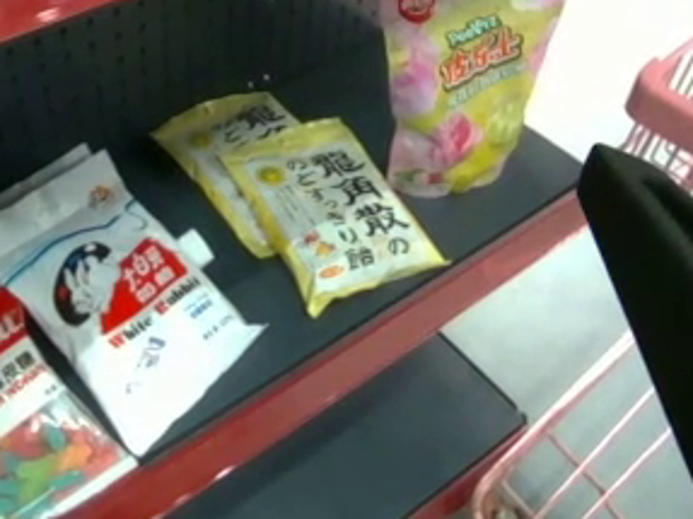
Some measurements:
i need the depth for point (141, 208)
about 61.0 centimetres
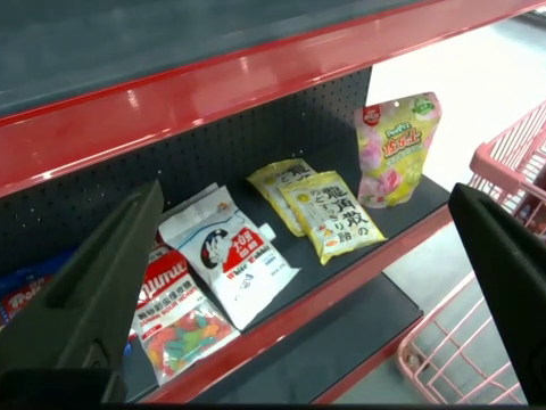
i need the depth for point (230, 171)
about 72.5 centimetres
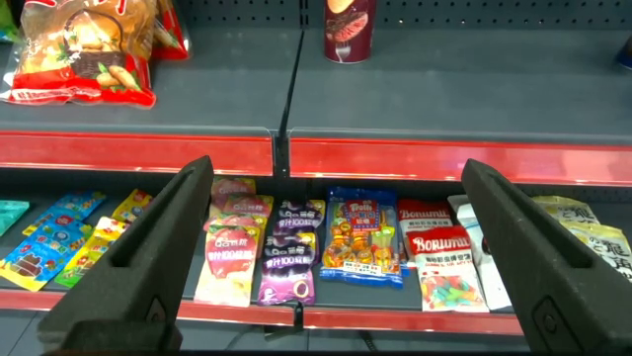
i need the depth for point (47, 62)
about 36.4 centimetres
